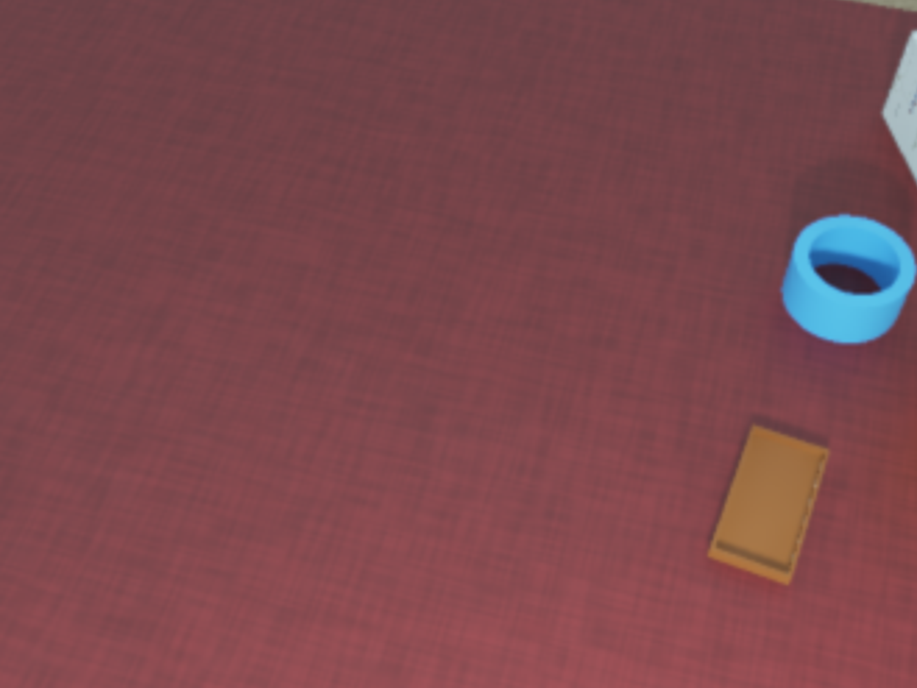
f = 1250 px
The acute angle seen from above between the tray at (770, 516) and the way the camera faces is 23°.
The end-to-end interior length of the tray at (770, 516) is 11.5cm.
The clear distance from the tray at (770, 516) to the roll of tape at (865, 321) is 11.7cm.
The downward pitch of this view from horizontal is 53°.
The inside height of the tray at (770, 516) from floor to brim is 0.8cm.
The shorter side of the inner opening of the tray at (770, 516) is 5.7cm.
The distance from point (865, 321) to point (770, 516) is 19.8cm.
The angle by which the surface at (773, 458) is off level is 1°.
